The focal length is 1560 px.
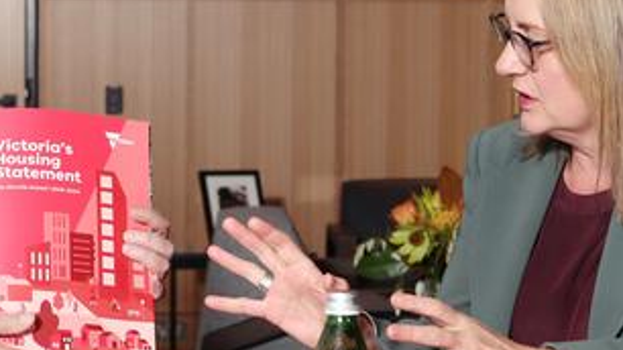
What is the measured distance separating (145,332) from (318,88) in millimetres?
4922

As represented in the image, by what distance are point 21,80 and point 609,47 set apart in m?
4.94

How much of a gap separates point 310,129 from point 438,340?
201 inches

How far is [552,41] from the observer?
2.35 meters

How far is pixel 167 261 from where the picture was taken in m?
2.30

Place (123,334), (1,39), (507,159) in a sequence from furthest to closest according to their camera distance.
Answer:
(1,39), (507,159), (123,334)

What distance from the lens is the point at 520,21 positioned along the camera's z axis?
7.82ft

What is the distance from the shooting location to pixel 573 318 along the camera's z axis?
2.48 metres

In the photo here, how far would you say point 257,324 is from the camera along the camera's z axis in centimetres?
362

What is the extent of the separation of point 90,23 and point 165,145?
647 millimetres

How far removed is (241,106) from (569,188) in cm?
454

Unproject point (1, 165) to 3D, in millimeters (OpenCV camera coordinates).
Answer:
(-424, -12, 2114)

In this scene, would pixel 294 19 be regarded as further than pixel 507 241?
Yes

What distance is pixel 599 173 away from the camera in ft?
8.33

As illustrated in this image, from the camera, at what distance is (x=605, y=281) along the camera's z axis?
2341 millimetres

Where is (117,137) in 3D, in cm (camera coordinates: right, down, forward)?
(-27, -5, 215)

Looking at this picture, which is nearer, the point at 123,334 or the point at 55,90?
the point at 123,334

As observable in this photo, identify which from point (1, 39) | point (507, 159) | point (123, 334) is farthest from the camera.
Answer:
point (1, 39)

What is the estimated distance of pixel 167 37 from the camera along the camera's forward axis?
275 inches

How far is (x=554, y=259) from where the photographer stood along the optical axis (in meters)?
2.54

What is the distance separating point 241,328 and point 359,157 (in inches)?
138

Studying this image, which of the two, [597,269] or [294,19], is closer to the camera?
[597,269]

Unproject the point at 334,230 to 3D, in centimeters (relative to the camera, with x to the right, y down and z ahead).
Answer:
(10, 23, 653)
